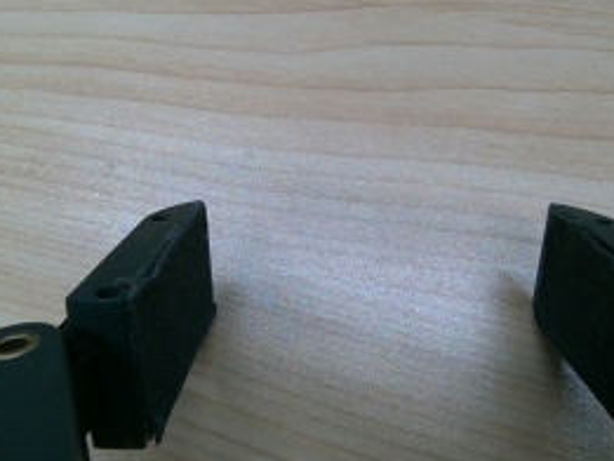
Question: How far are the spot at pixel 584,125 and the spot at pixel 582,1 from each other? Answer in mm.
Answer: Roughly 48 mm.

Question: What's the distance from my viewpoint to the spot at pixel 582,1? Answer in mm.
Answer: Roughly 145 mm.

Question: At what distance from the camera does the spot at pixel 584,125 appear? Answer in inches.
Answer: Roughly 4.9 in.

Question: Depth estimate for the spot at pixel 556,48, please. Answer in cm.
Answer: Roughly 13.7 cm.

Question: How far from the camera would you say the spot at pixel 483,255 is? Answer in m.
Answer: Roughly 0.110 m.

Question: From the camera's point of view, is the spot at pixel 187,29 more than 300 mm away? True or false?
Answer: False.

